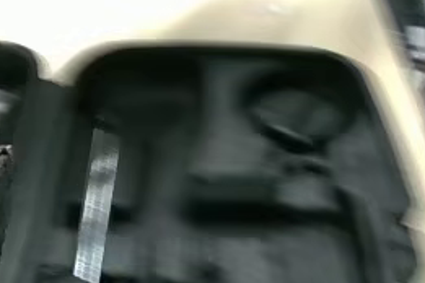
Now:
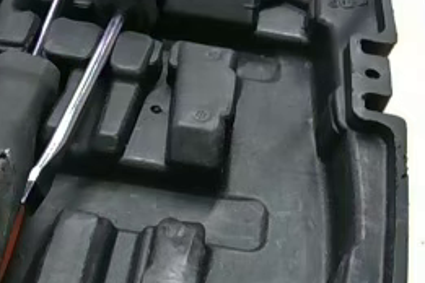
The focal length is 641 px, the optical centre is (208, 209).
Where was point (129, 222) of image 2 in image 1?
out of view
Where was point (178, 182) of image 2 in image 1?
out of view
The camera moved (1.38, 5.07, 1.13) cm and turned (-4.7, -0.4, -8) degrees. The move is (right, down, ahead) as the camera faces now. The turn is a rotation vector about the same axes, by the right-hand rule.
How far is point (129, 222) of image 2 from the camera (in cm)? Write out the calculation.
Match in image 1: out of view, so can't triangulate
Estimated depth ≈ 20.2 cm
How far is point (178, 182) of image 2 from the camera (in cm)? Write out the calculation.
Match in image 1: out of view, so can't triangulate
Estimated depth ≈ 21.0 cm
